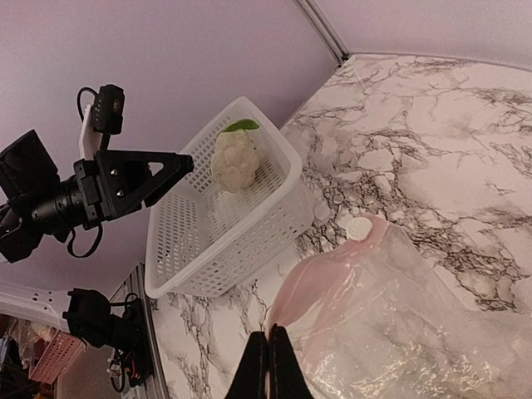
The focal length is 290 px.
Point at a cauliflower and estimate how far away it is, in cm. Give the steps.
Pixel: (235, 158)
Endpoints: (220, 133), (245, 187)
Apparent span = sqrt((245 - 220)^2 + (187 - 133)^2) = 60 px
Real span ≈ 10.0 cm
Distance from the camera = focal length * real span / apparent span = 290 * 10.0 / 60 = 48.3 cm
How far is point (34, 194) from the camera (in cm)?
26.8
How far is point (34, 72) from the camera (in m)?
0.408
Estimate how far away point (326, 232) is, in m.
0.357
